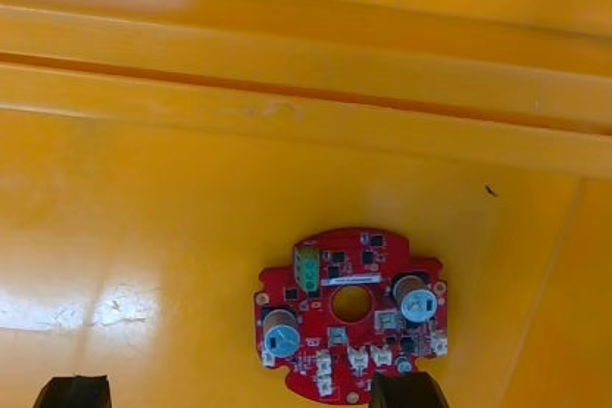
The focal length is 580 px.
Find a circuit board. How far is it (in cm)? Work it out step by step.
Location: (339, 312)
Edge pixels: (255, 315), (446, 315)
Apparent size = 446 - 255 = 191 px
Physical size ≈ 9.1 cm
Distance from the camera = focal length × physical size / apparent size = 580 × 9.1 / 191 = 27.6 cm
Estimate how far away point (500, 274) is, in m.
0.282
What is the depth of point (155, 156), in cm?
25.3
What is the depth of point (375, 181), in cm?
26.2
